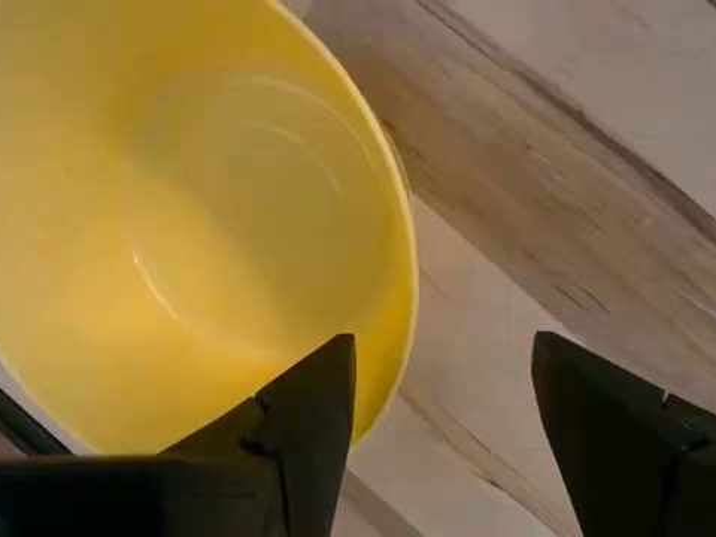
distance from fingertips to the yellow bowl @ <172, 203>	10.0 centimetres.
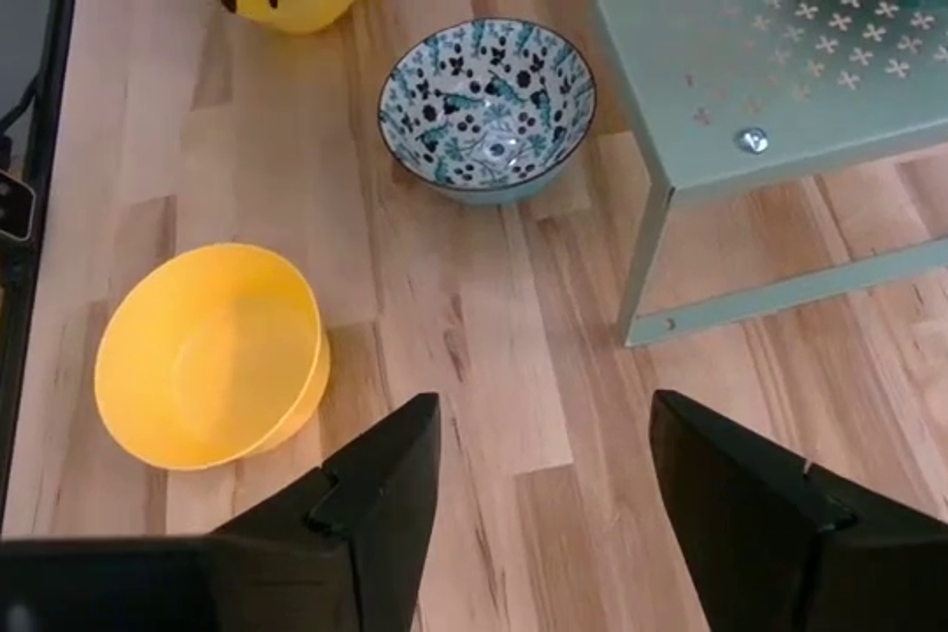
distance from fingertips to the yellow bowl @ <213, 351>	28.4 centimetres.
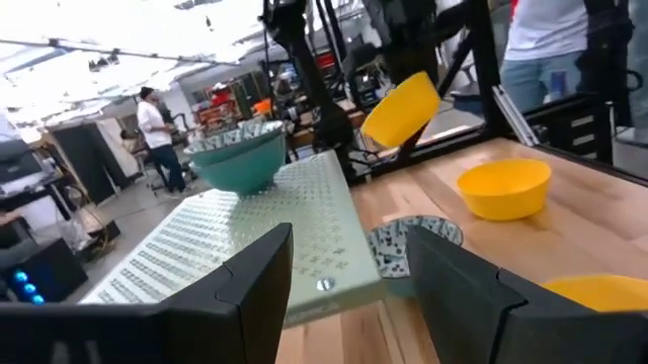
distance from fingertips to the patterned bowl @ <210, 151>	28.8 centimetres.
